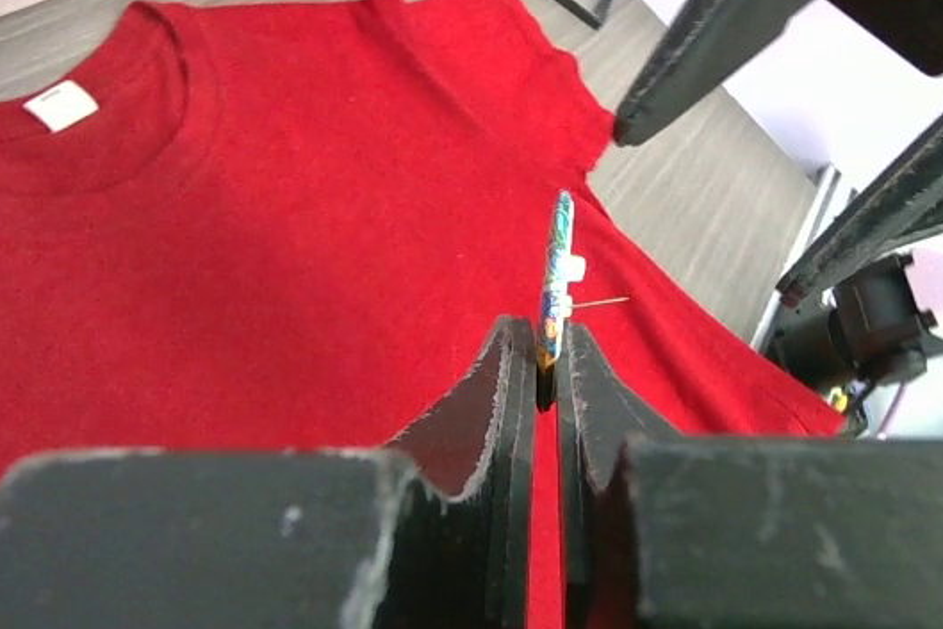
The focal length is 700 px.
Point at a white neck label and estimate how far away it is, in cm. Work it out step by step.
Pixel: (63, 106)
Opposite edges: (40, 118), (86, 92)
Span in pixels = √((86 - 40)² + (118 - 92)²) = 53 px
True span ≈ 2.6 cm
Distance = focal length × true span / span in pixels = 700 × 2.6 / 53 = 34.3 cm
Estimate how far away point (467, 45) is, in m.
0.57
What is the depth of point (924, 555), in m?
0.03
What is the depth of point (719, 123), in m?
0.74
